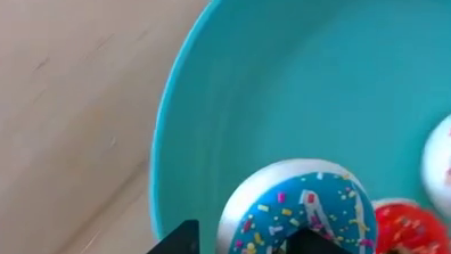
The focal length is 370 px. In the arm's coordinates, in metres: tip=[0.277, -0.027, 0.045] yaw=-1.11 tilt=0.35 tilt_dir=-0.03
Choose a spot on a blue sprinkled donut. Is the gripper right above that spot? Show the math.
Blue sprinkled donut: pixel (303, 198)
Where the gripper would land: (248, 238)
Offset right in the image ~ 0.013 m
Offset up in the image ~ 0.013 m
Image right, in the arm's axes = (cos(yaw), sin(yaw)) = (cos(-1.11), sin(-1.11)) = (0.445, -0.896)
Image up, in the arm's axes = (-sin(yaw), cos(yaw)) = (0.896, 0.445)
Move = offset right * image right + offset up * image up = 0.013 * (0.445, -0.896) + 0.013 * (0.896, 0.445) = (0.017, -0.006) m
Target = tip + move = (0.277, -0.027) + (0.017, -0.006) = (0.294, -0.033) m
Length of the move = sqrt(0.017**2 + (-0.006)**2) = 0.018 m
Lined up (within 0.02 m)? 0.018 < 0.02, so yes
